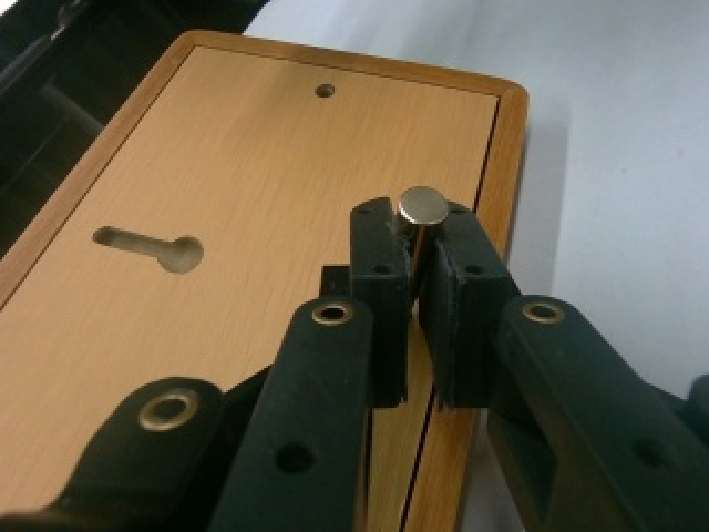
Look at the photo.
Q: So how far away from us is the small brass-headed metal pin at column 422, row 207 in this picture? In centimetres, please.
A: 9.5
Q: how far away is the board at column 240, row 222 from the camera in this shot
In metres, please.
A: 0.127
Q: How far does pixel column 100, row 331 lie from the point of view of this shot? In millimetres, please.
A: 111
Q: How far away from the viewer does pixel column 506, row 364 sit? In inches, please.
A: 2.8
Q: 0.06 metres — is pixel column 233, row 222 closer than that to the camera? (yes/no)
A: no
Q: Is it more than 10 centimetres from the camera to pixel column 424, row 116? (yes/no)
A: yes
